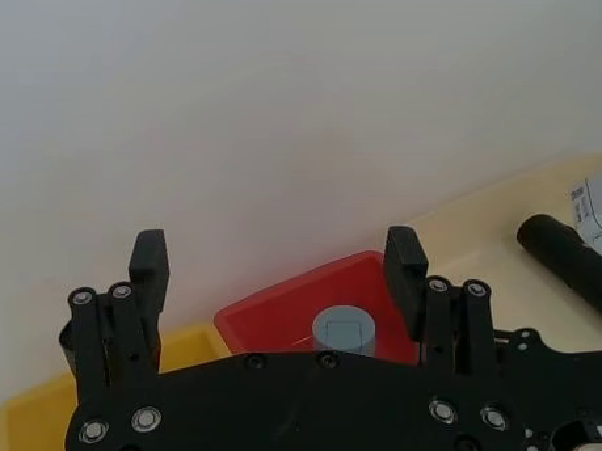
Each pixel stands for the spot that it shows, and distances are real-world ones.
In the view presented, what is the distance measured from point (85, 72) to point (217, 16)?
4.57 inches

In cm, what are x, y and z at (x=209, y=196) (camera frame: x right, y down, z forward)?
(-8.6, -2.8, 47.7)

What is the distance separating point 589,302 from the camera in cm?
58.5

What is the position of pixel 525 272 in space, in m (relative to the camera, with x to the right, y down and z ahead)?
(0.271, 0.055, 0.647)

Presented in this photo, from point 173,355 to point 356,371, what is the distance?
1.253 feet

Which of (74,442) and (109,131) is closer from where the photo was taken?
(74,442)

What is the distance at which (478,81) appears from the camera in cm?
60.6

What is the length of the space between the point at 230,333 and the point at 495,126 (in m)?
0.418

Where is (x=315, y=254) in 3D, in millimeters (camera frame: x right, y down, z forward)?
(15, 32, 580)

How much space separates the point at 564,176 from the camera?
0.684 metres

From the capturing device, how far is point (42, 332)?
0.447 metres

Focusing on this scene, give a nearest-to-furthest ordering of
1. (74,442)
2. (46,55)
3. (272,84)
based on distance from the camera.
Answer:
(74,442) < (46,55) < (272,84)

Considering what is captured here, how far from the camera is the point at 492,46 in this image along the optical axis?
595 millimetres

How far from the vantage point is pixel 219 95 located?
44.3cm

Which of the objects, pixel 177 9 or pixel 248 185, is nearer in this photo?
pixel 177 9

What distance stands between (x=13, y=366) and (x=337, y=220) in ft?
1.139

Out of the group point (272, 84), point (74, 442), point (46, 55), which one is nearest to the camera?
point (74, 442)

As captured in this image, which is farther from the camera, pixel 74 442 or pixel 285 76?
pixel 285 76

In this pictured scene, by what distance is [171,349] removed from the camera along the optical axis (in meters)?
0.473

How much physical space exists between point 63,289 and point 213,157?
173mm

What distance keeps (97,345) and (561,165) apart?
2.210 feet

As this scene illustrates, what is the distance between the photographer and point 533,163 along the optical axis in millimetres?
726

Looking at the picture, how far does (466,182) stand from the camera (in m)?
0.667
